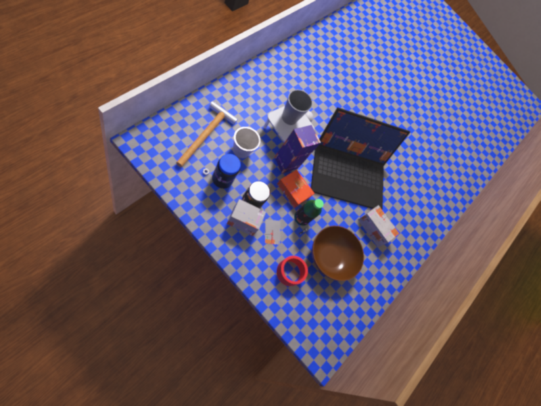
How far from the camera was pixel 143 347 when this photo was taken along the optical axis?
5.989 feet

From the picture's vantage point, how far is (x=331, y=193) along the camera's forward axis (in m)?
1.482

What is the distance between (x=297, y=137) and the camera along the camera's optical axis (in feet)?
4.228

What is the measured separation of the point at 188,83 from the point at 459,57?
1.434m

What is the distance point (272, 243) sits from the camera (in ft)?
4.431

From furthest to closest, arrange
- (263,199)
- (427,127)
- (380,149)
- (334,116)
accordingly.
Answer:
(427,127) > (380,149) > (334,116) > (263,199)

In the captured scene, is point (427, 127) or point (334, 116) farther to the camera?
point (427, 127)

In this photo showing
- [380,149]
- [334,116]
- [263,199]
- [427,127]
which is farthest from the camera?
[427,127]

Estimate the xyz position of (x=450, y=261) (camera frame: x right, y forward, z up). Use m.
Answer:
(0.603, 1.329, -0.196)

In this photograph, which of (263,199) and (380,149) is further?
(380,149)

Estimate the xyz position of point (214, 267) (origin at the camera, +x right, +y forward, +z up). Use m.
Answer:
(-0.290, 2.055, -0.335)

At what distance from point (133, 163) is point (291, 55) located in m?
0.822

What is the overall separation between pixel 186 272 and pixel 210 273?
0.120m

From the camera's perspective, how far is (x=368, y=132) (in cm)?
148.3

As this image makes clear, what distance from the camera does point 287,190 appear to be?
1.400 meters

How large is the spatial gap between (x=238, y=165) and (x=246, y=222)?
0.186 meters

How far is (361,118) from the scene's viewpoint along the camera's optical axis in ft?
4.703

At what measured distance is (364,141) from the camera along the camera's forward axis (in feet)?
4.971

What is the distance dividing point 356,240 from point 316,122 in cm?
51.2

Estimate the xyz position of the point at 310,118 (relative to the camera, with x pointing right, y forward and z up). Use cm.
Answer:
(15.6, 153.4, 32.9)

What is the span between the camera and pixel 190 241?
6.773 feet

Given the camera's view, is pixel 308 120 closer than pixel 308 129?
No

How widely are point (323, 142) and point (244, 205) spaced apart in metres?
0.447
